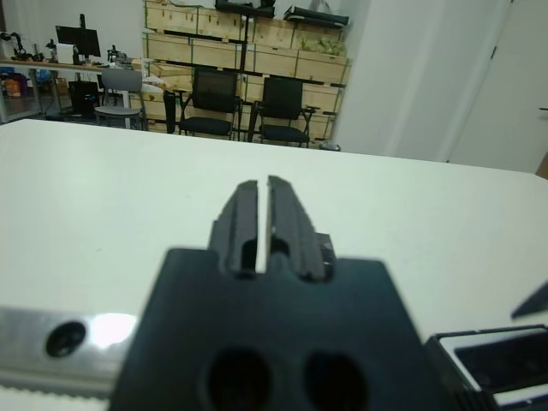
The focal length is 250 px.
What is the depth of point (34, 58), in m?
2.891
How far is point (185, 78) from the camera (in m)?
2.718
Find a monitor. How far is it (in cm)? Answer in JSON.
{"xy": [84, 38], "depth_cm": 296.8}
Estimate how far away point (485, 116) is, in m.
2.338
